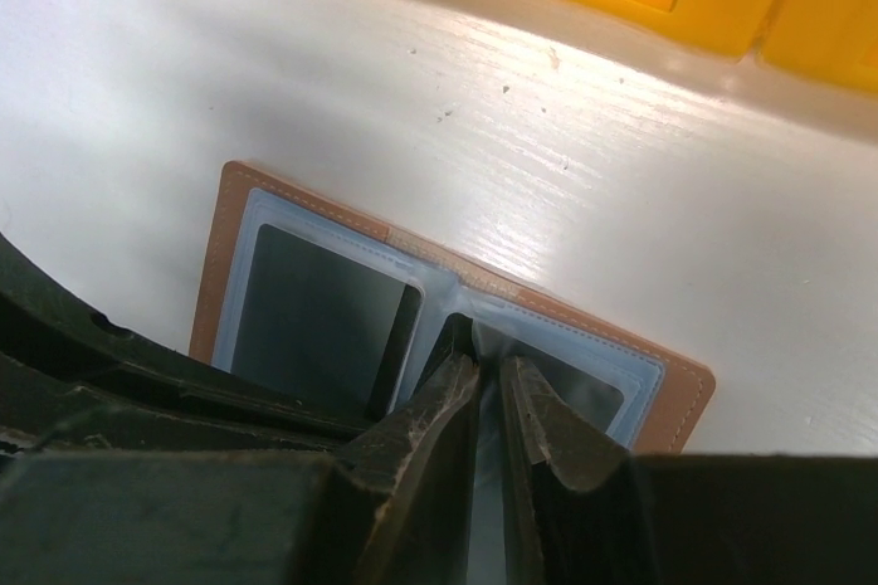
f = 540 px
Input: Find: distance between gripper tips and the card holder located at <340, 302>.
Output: approximately 0.052 metres
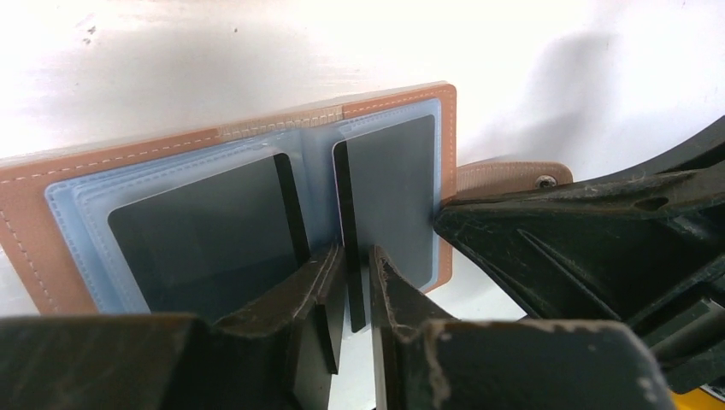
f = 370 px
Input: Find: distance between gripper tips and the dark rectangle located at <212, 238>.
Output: approximately 0.054 metres
